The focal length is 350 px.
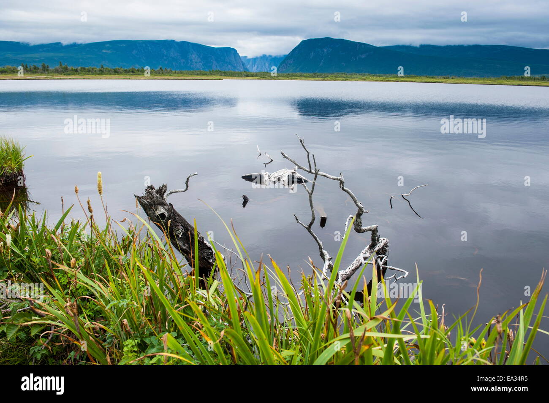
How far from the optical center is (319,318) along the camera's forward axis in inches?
104

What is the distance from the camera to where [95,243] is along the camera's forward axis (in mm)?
6066

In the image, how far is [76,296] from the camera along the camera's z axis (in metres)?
4.27

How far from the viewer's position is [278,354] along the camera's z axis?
262 cm

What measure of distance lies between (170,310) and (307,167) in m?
21.6

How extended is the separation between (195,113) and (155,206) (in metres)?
48.5

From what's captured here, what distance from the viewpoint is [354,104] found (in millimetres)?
71938

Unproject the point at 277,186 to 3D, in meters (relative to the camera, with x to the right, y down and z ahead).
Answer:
(0.15, -0.85, 19.64)

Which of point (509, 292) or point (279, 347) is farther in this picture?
point (509, 292)

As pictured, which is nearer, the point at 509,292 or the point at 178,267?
the point at 178,267

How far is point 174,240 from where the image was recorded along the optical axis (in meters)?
9.07

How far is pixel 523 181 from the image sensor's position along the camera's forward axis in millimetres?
20984

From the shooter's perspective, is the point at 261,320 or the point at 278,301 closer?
the point at 261,320

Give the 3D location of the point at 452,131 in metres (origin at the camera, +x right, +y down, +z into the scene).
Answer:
(20.97, -8.23, 41.53)

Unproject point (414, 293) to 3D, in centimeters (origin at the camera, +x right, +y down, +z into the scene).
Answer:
(104, 68, 263)

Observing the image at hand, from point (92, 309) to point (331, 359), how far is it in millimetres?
3024

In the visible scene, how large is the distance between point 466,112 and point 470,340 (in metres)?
64.9

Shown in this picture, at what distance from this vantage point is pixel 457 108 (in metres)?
65.1

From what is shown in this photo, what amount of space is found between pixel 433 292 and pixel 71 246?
27.6 feet

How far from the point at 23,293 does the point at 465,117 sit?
58111 millimetres

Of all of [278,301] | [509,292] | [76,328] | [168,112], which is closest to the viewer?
[76,328]

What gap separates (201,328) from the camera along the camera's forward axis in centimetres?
367

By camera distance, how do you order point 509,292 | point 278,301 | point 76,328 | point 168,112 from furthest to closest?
point 168,112 → point 509,292 → point 278,301 → point 76,328
